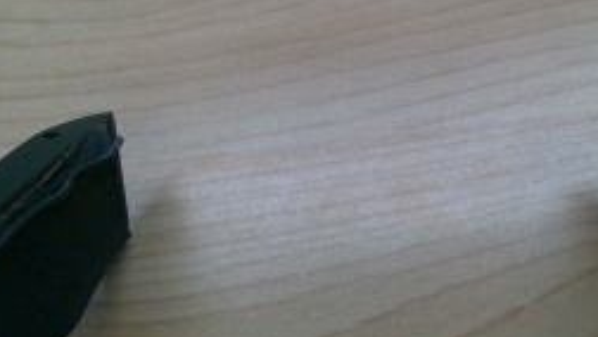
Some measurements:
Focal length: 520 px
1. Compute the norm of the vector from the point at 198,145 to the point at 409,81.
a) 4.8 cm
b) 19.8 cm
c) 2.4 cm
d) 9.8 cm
a
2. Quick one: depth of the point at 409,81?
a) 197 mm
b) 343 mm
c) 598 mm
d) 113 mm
d
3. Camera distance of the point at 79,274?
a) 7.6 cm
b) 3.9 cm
a
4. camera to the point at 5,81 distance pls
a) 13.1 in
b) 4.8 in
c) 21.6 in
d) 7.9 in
b
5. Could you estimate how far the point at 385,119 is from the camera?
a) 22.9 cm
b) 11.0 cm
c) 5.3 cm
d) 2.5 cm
b
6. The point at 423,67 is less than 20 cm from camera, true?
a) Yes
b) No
a
